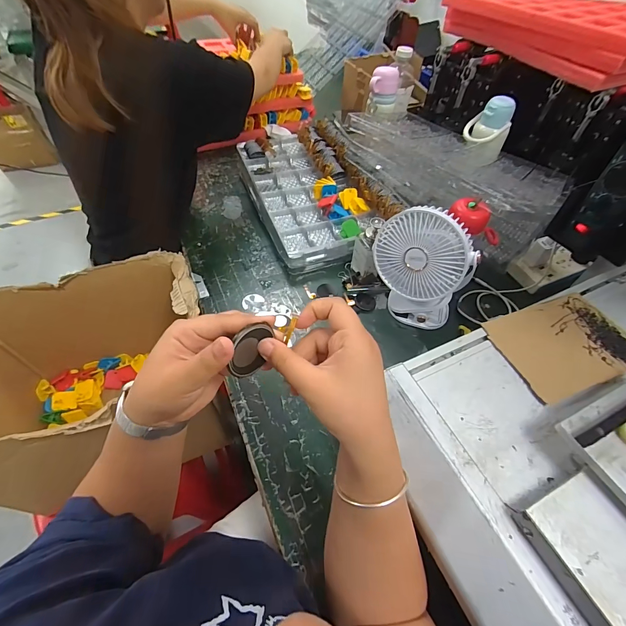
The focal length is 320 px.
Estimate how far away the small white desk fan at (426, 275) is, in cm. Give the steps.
Edge pixels: (426, 206), (426, 329)
Actual size ~ 20.3 cm
Size in pixels = 329 - 206 = 123 px
Depth = focal length * actual size / size in pixels = 320 * 20.3 / 123 = 52.8 cm
